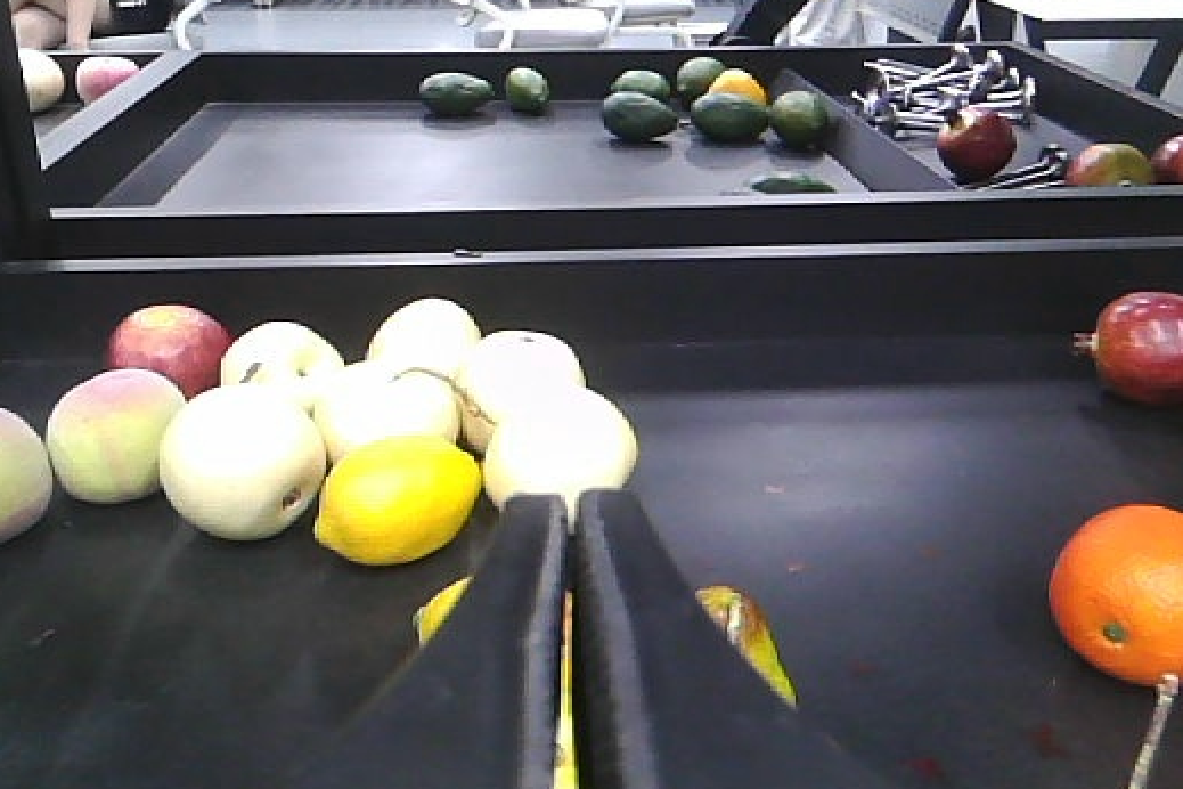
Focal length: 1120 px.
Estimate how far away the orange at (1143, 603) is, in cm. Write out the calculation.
Physical size ≈ 7.8 cm
Edge pixels: (1115, 676), (1180, 513)
Size in the image = √((1180 − 1115)² + (676 − 513)²) = 175 px
Distance from the camera = focal length × physical size / size in the image = 1120 × 7.8 / 175 = 49.9 cm
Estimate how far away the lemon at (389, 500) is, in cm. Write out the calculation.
Physical size ≈ 8.1 cm
Edge pixels: (320, 500), (475, 500)
Size in the image = 475 − 320 = 155 px
Distance from the camera = focal length × physical size / size in the image = 1120 × 8.1 / 155 = 58.5 cm
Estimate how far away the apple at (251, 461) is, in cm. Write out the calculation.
Physical size ≈ 8.6 cm
Edge pixels: (160, 461), (327, 461)
Size in the image = 327 − 160 = 167 px
Distance from the camera = focal length × physical size / size in the image = 1120 × 8.6 / 167 = 57.7 cm
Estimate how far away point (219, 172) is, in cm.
126.7
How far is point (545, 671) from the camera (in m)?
0.08
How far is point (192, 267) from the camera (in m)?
0.82
